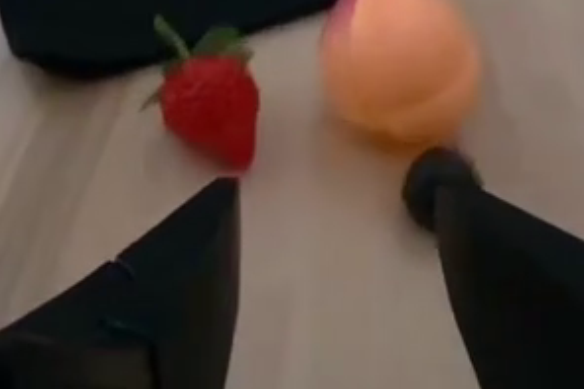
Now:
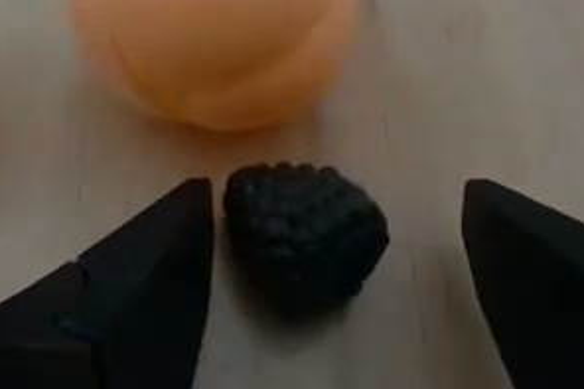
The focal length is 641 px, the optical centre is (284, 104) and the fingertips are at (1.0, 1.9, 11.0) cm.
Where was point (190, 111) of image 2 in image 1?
[387, 124]
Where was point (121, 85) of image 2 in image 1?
[352, 110]
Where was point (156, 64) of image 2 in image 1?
[375, 96]
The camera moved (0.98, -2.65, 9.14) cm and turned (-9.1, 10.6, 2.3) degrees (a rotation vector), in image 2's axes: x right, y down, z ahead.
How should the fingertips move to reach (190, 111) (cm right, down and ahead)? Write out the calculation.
In image 1: (387, 124)
Lens distortion: small
Corrected for the turn = (387, 124) rotated by (9.1, -10.6, -2.3) degrees = (266, 20)
Parallax in y = 20 - 111 = -91 px
Pixels from centre = 20 - 104 = -84 px
Depth = (focal length * move down - pixels from centre * move ahead) / parallax = (641 * (-2.65) - (-84) * 9.14) / (-91) = (-1698.65 - (-767.76)) / (-91) = -930.89 / (-91) = 10.2 cm
Right of the camera = (x - centre x) * depth / focal length = (190 - 284) * 10.2 / 641 = -1.5 cm
Down from the camera = (y - centre y) * depth / focal length = (111 - 104) * 10.2 / 641 = 0.1 cm
From the fingertips = (right, down, depth) - fingertips = (-1.5, 0.1, 10.2) - (1.0, 1.9, 11.0) = (-2.5, -1.8, -0.8) cm
Between the fingers? no
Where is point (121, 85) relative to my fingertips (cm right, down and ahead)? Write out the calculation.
In image 1: (352, 110)
Lens distortion: small
Corrected for the turn = (352, 110) rotated by (9.1, -10.6, -2.3) degrees = (231, 7)
Parallax in x = 231 - 121 = 110 px
Pixels from centre = 231 - 284 = -53 px
Depth = (focal length * move right - pixels from centre * move ahead) / parallax = (641 * 0.98 - (-53) * 9.14) / 110 = (628.18 - (-484.42)) / 110 = 1112.6 / 110 = 10.1 cm
Right of the camera = (x - centre x) * depth / focal length = (121 - 284) * 10.1 / 641 = -2.6 cm
Down from the camera = (y - centre y) * depth / focal length = (85 - 104) * 10.1 / 641 = -0.3 cm
From the fingertips = (right, down, depth) - fingertips = (-2.6, -0.3, 10.1) - (1.0, 1.9, 11.0) = (-3.6, -2.2, -0.9) cm
Between the fingers? no
